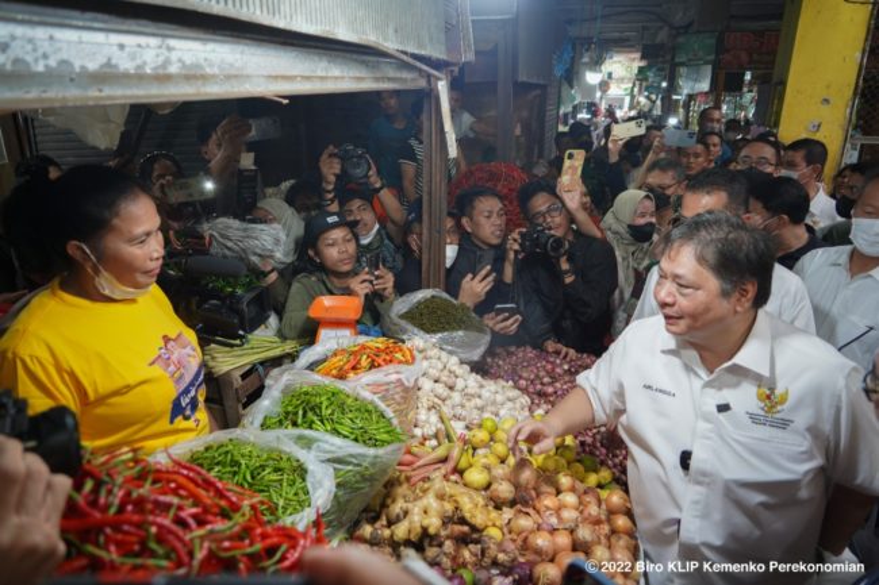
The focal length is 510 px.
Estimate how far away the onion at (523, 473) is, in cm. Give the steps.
Edges: (524, 457), (524, 489)
Physical size ~ 15.6 cm
Size in pixels = 489 - 457 = 32 px
Distance from the camera = focal length * physical size / size in pixels = 510 * 15.6 / 32 = 248.6 cm
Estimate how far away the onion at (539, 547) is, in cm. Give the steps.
Edges: (539, 530), (539, 561)
Physical size ~ 13.2 cm
Size in pixels = 561 - 530 = 31 px
Distance from the camera = focal length * physical size / size in pixels = 510 * 13.2 / 31 = 217.2 cm
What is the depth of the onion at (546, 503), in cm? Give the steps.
Edges: (535, 503), (559, 503)
Physical size ~ 11.4 cm
Size in pixels = 559 - 535 = 24 px
Distance from the camera = focal length * physical size / size in pixels = 510 * 11.4 / 24 = 242.2 cm
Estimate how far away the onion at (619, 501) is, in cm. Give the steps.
Edges: (604, 502), (629, 502)
Physical size ~ 12.5 cm
Size in pixels = 629 - 604 = 25 px
Distance from the camera = focal length * physical size / size in pixels = 510 * 12.5 / 25 = 255.0 cm
